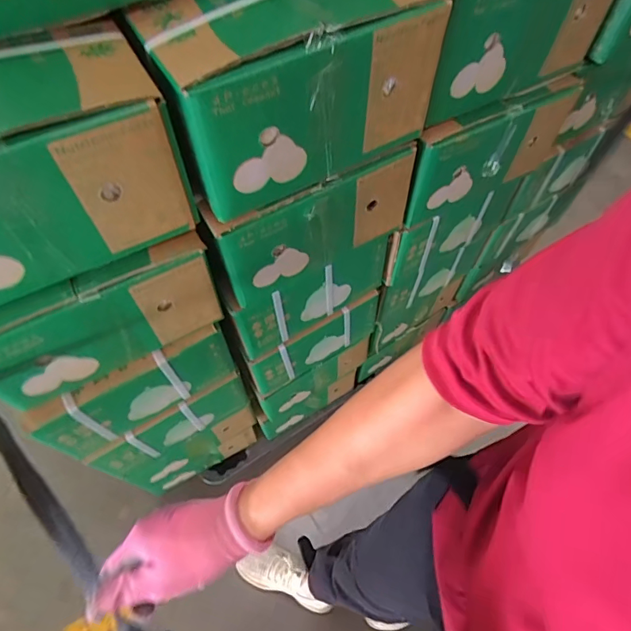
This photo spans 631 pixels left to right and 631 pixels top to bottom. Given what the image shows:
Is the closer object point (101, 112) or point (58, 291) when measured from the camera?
point (101, 112)

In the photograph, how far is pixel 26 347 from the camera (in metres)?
0.467

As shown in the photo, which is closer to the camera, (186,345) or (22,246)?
(22,246)

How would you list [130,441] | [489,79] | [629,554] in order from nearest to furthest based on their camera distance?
[629,554] → [489,79] → [130,441]

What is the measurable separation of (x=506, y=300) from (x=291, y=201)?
0.992ft

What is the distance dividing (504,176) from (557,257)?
0.527m

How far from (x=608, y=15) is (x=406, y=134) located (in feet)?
1.110

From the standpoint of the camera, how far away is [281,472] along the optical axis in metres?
0.361

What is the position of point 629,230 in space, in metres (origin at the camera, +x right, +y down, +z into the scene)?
(0.150, -0.041, 0.220)

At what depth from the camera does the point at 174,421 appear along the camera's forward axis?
2.541ft

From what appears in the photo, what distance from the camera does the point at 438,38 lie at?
17.38 inches

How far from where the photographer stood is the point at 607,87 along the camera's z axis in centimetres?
75.9

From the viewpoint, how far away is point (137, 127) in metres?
0.359

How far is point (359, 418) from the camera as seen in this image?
35.2cm

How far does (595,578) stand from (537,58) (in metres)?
0.594

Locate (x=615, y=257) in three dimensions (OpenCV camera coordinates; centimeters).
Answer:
(14.5, -2.8, 22.3)

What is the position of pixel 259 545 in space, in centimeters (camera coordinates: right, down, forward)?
(-4.3, 17.6, 35.7)

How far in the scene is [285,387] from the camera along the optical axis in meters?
0.945

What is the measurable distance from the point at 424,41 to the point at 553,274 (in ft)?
0.988

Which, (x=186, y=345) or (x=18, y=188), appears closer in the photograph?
(x=18, y=188)

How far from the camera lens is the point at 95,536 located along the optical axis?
3.949ft

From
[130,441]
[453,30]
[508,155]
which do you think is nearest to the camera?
[453,30]

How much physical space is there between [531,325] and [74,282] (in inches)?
16.77
